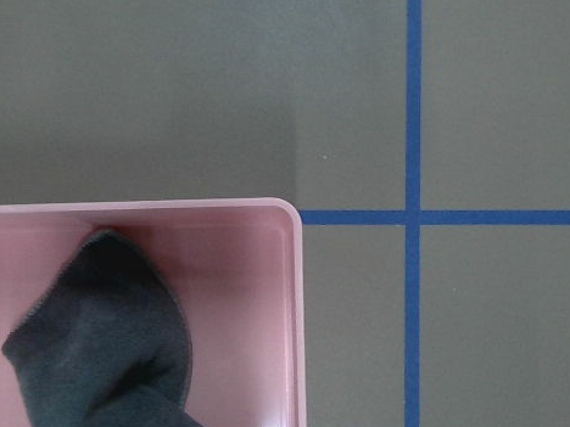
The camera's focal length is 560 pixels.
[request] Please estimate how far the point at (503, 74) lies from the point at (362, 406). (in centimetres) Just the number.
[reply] 24.9
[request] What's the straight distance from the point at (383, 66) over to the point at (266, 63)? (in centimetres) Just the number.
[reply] 8.1
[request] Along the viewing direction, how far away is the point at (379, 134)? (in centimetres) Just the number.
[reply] 39.0
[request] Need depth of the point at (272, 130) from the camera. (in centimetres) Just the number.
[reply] 39.2
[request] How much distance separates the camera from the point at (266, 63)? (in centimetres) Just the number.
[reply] 39.4
